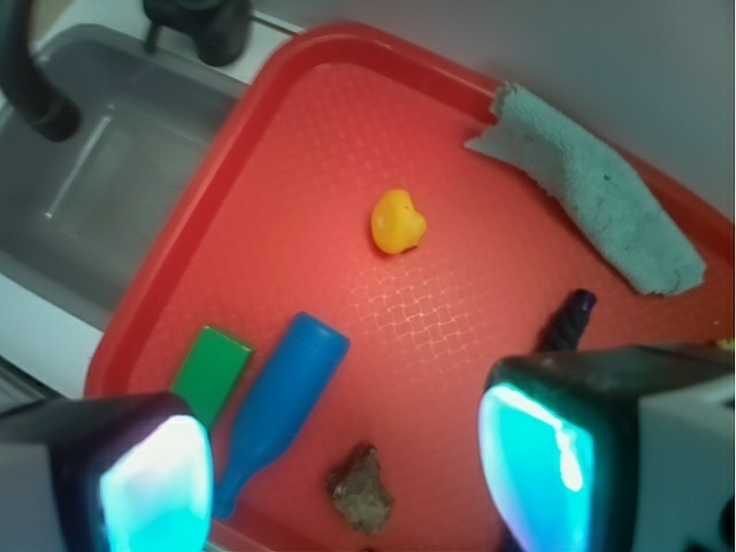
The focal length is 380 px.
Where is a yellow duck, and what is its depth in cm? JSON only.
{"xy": [397, 224], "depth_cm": 19.7}
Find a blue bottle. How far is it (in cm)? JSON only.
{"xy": [282, 399], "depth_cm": 17.9}
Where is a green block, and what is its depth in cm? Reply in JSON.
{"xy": [215, 362], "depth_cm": 19.6}
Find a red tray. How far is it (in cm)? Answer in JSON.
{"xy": [353, 115], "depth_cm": 23.0}
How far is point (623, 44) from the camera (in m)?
0.17
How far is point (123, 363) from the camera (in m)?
0.20
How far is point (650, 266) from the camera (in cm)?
20.4
